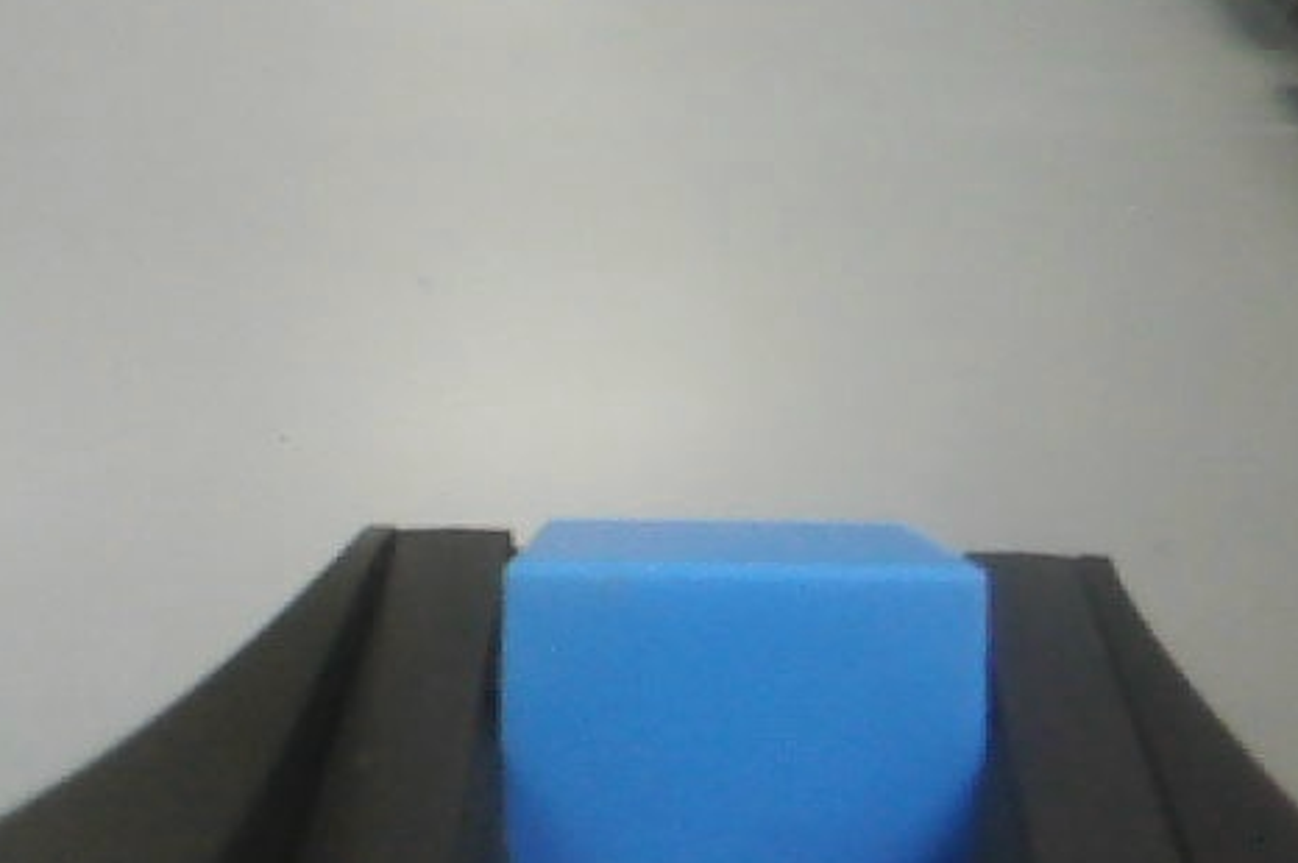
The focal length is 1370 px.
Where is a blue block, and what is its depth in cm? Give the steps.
Position in the image: (745, 700)
Edge pixels: (508, 791), (974, 797)
Size in pixels = sqrt((974 - 508)**2 + (797 - 791)**2) = 466 px
Real size ~ 3.3 cm
Distance from the camera = focal length * real size / size in pixels = 1370 * 3.3 / 466 = 9.7 cm
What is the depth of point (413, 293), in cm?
135.2
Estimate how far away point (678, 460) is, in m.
1.27
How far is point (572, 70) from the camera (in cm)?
161.6
